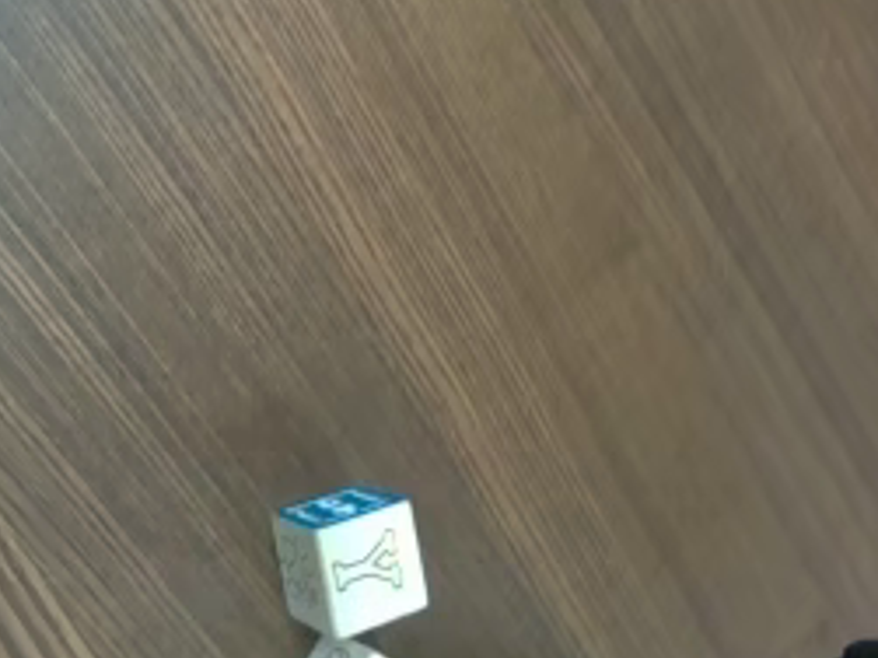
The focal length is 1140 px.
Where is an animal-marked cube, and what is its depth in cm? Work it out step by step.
Pixel: (344, 537)
Opposite edges: (335, 490), (363, 627)
Span in pixels = √((363 - 335)² + (627 - 490)²) = 140 px
Real span ≈ 3.8 cm
Distance = focal length × real span / span in pixels = 1140 × 3.8 / 140 = 30.9 cm
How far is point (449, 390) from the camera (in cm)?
34.8
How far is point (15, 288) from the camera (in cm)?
29.1
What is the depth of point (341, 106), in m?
0.334
